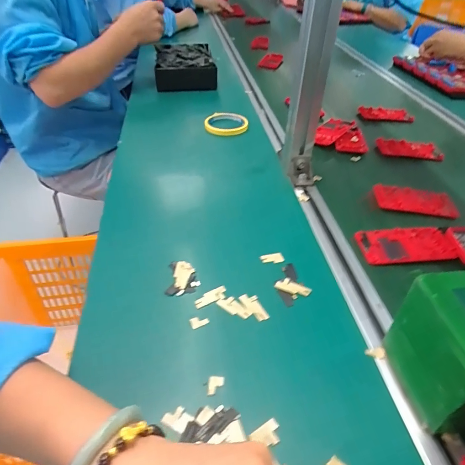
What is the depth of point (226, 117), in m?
0.753
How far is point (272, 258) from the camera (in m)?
0.456
